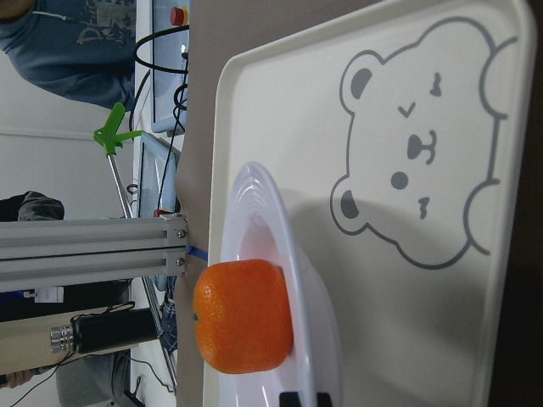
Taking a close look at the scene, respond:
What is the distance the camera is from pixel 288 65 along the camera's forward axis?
27.9 cm

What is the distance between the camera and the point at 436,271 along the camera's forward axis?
181mm

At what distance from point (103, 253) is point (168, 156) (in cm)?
36.1

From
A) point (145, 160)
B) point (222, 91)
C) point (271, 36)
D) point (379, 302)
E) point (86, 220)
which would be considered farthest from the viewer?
point (145, 160)

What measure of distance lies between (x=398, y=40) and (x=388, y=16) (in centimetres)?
1.4

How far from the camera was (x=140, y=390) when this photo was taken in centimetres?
106.8

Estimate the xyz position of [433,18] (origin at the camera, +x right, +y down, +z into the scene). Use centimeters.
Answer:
(7.4, -8.5, 18.1)

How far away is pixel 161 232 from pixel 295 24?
0.268 m

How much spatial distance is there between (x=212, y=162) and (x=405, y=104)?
0.684 feet

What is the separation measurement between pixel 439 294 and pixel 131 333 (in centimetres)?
77.7

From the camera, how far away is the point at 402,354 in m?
0.197

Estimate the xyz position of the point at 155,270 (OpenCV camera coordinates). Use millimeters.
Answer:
(-130, 76, 437)

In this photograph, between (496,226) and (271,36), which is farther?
(271,36)

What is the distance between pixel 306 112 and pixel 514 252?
152 millimetres

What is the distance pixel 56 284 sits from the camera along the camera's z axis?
0.385m

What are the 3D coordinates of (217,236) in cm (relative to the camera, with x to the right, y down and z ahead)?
(-5.1, 3.2, 36.7)

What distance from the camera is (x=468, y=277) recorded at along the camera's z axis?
6.59 inches

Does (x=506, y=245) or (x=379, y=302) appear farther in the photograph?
(x=379, y=302)

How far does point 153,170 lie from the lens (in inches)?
33.08

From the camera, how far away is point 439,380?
18.0 centimetres

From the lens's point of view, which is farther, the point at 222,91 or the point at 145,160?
the point at 145,160

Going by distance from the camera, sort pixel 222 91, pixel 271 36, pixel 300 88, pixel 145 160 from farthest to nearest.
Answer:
pixel 145 160 → pixel 222 91 → pixel 271 36 → pixel 300 88

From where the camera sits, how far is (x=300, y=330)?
152 mm
